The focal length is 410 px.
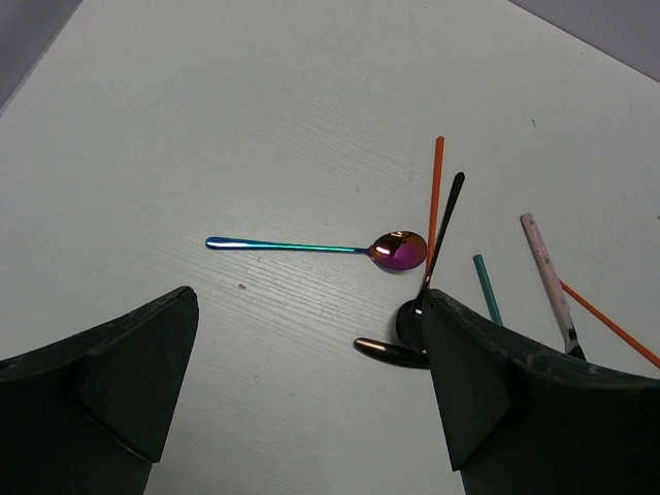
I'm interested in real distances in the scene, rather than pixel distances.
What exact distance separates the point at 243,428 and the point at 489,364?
0.978ft

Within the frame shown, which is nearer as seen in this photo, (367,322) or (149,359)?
(149,359)

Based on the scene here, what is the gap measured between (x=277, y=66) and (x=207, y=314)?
0.269 metres

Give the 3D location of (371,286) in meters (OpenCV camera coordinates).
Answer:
(0.048, 0.034, 0.396)

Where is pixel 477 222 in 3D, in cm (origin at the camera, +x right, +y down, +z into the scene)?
(17.1, -3.2, 44.5)

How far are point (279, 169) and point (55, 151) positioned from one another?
20.1 cm

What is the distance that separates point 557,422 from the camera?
62 mm

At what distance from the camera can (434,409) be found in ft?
1.252

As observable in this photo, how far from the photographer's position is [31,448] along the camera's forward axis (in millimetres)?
67

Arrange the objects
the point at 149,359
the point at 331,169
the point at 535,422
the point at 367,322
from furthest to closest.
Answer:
the point at 331,169 > the point at 367,322 > the point at 149,359 > the point at 535,422

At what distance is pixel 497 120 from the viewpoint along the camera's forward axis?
487mm

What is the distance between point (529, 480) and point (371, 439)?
0.312 m

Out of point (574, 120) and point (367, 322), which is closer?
point (367, 322)

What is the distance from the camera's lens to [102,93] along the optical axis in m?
0.379

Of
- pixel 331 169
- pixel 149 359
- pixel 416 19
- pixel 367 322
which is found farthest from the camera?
pixel 416 19

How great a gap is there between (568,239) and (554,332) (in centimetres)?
11.4

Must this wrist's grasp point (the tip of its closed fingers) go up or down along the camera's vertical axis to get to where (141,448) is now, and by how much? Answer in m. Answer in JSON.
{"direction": "down", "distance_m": 0.035}

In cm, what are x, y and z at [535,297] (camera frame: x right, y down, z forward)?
(23.3, 5.0, 43.9)

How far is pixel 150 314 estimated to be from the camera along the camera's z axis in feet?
0.367

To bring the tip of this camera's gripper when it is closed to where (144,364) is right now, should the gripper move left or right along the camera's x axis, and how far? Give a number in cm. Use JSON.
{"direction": "left", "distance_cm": 4.1}

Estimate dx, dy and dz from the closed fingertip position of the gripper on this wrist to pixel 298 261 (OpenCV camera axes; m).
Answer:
(-0.017, -0.007, 0.235)

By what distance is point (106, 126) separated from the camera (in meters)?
0.372

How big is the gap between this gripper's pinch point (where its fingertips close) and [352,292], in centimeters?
24.4

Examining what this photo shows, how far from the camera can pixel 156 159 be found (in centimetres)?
37.6

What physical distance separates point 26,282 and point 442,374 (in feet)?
1.131

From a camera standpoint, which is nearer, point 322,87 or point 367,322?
point 367,322

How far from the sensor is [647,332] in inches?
18.25
